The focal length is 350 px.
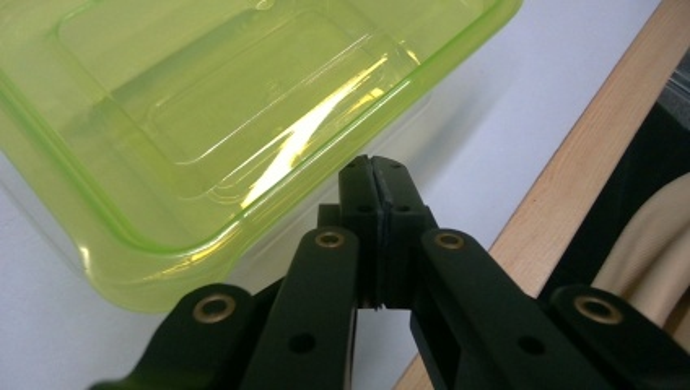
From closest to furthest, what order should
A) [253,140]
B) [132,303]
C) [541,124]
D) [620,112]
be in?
[132,303] → [253,140] → [541,124] → [620,112]

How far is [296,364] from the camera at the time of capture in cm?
4.8

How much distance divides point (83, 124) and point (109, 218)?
40mm

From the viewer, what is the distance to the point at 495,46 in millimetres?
176

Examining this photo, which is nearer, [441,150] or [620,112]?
[441,150]

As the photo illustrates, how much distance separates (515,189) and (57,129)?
0.177 meters

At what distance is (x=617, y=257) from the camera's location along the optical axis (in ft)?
0.767

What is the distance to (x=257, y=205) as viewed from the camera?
0.124 metres

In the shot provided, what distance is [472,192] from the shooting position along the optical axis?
0.481ft

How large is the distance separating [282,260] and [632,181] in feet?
0.916

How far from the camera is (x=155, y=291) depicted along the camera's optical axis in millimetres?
104

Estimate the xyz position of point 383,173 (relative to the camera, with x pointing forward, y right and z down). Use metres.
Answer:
(0.100, 0.011, -0.006)

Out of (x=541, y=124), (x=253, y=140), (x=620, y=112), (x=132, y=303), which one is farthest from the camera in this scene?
(x=620, y=112)

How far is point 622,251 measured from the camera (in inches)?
9.28

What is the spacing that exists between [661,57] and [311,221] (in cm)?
23.4

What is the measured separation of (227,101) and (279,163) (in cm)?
3.5

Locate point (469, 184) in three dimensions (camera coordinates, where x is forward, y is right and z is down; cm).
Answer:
(14.7, 5.3, -0.4)

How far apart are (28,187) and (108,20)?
85mm

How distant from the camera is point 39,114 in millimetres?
123

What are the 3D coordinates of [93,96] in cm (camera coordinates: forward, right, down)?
(13.1, -9.3, -3.7)

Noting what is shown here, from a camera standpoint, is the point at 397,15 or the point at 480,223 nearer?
the point at 480,223

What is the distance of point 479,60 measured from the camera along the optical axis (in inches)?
6.75

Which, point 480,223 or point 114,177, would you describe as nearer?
point 114,177
